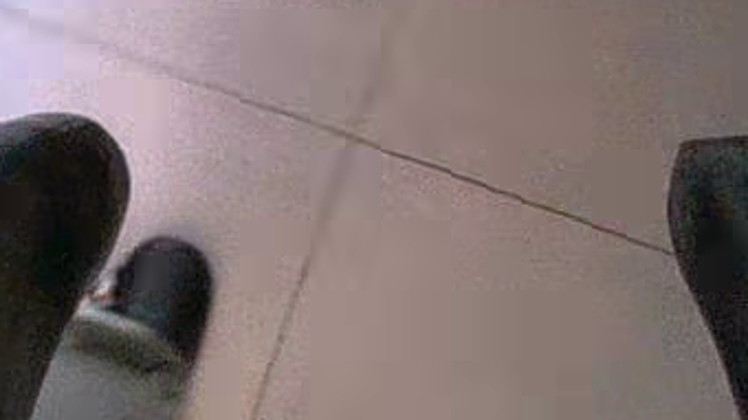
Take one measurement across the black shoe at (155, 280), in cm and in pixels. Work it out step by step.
Physical size ~ 6.8 cm
Edges: (126, 261), (207, 314)
Apparent size = sqrt((207 - 126)**2 + (314 - 261)**2) = 97 px
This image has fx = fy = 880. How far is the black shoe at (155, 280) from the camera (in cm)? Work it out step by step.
Distance = focal length * physical size / apparent size = 880 * 6.8 / 97 = 61.7 cm
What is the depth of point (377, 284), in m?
0.635
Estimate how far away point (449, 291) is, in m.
0.636
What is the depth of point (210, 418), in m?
0.630
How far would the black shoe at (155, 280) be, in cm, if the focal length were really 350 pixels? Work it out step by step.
Distance = focal length * physical size / apparent size = 350 * 6.8 / 97 = 24.5 cm
